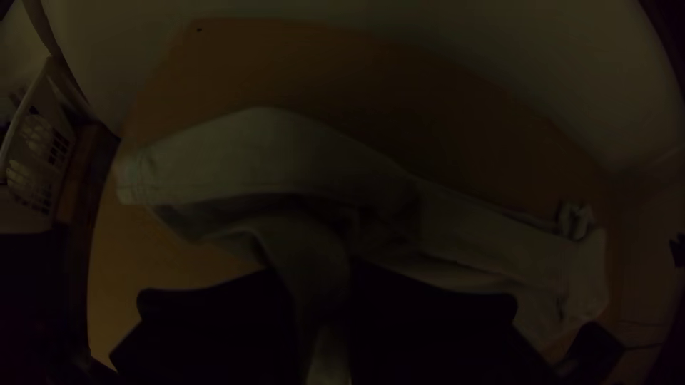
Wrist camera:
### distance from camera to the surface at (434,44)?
approx. 0.265m

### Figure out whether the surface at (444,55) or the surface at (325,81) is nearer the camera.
the surface at (325,81)

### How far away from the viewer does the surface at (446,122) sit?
approx. 0.229m

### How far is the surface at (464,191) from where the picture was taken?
approx. 0.207m

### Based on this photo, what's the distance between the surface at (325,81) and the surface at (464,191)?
approx. 0.167m

